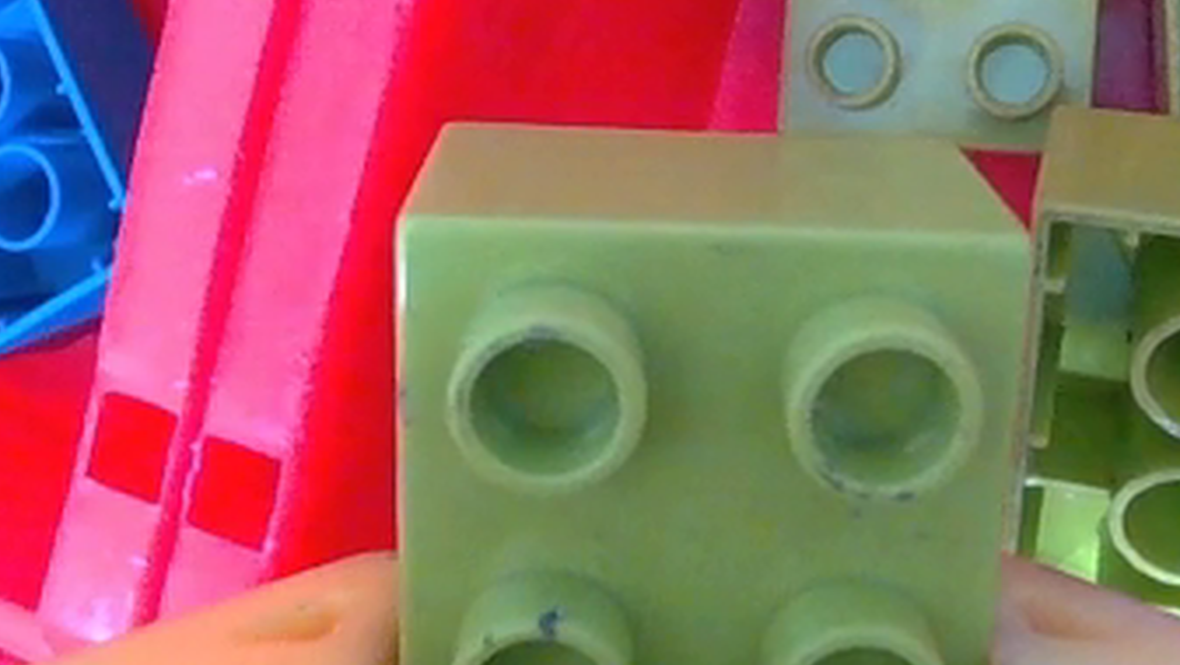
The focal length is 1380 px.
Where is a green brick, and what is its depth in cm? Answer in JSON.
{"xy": [716, 372], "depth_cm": 6.9}
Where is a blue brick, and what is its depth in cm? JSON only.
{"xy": [1, 68], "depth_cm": 17.4}
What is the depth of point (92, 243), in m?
0.175
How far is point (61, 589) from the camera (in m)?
0.104
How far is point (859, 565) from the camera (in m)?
0.071
